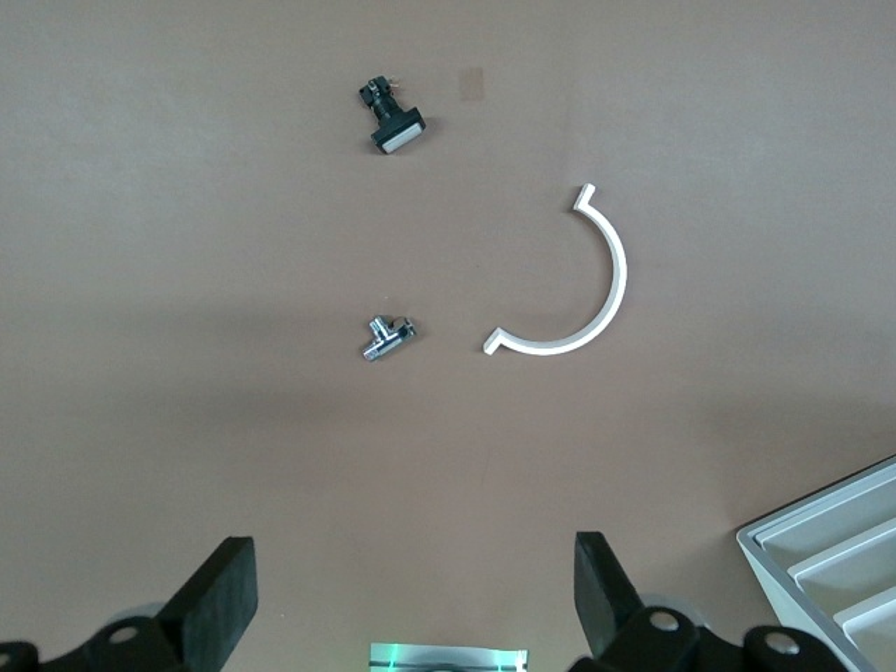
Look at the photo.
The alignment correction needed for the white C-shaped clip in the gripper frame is fifteen centimetres to the right and three centimetres up.
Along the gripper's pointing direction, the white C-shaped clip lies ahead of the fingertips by forty centimetres.
